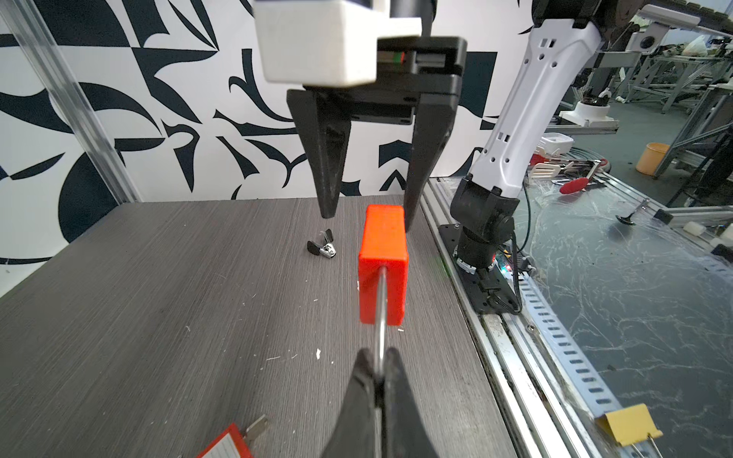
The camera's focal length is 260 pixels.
When you look at this picture and think about how far things are from the camera, which would you say is nearer, the staple remover seen at (322, 247) or the spot at pixel (481, 239)?
A: the spot at pixel (481, 239)
B: the staple remover seen at (322, 247)
A

Depth reading at the spot at pixel (283, 245)?
A: 20 inches
B: 28 inches
A

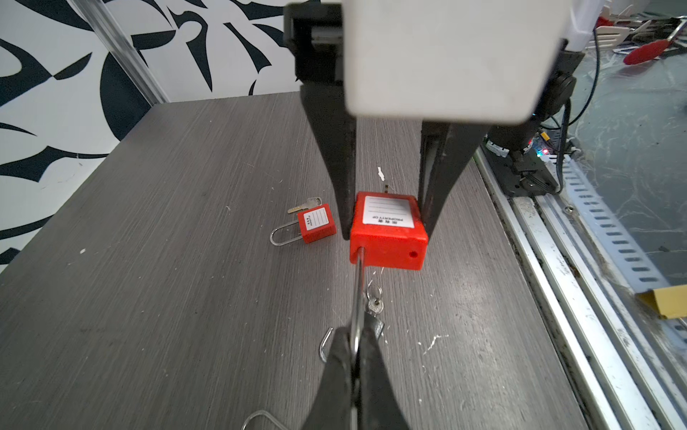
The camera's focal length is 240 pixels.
When you look at this picture and think about how far things are from the camera, which would you say is nearer, the spot at pixel (548, 404) or the lock seen at (386, 249)?
A: the lock seen at (386, 249)
B: the spot at pixel (548, 404)
A

Depth reading at the spot at pixel (551, 293)?
A: 15 inches
B: 21 inches
C: 29 inches
D: 10 inches
D

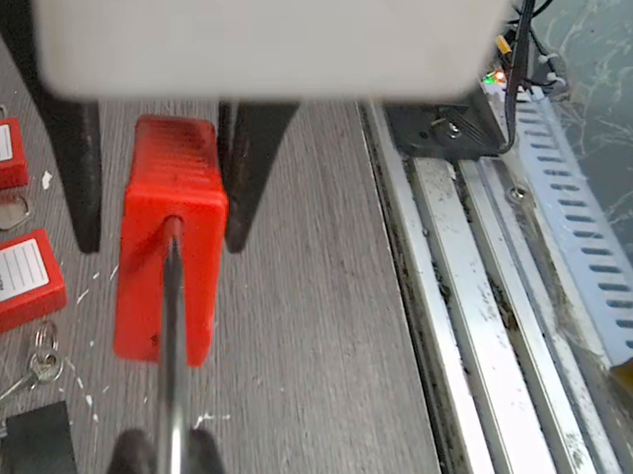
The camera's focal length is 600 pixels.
When you look at this picture and think about how far things are from the camera, which would you say is nearer, the shut black padlock seen at (40, 451) or the red padlock seen at (167, 254)?
A: the shut black padlock
B: the red padlock
B

Depth reading at the spot at pixel (527, 283)?
A: 24 inches
B: 15 inches
C: 10 inches
B

